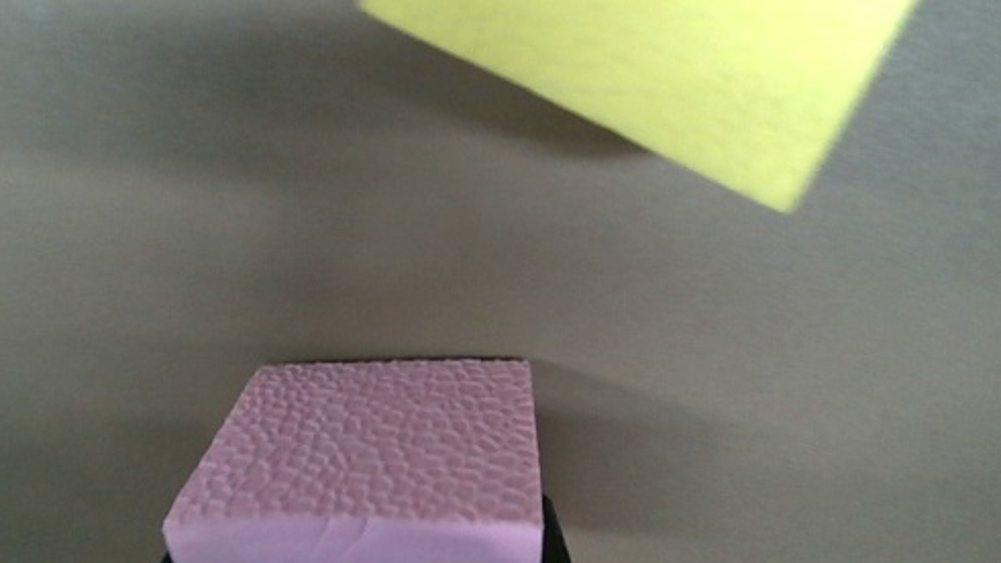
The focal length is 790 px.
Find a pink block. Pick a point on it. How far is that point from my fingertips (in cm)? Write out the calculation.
Where the fingertips would meet: at (377, 531), depth ≈ 16.4 cm
Pink block: at (353, 525), depth ≈ 12.2 cm
Forward = object depth − fingertip depth = 12.2 − 16.4 = -4.2 cm
Right of the fingertips ≈ -0.1 cm
Down from the fingertips ≈ -1.6 cm
Distance = √(forward² + right² + down²) = √((-4.2)² + (-0.1)² + (-1.6)²) = 4.5 cm
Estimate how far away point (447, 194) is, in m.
0.165
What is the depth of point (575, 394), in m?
0.172
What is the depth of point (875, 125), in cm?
15.0
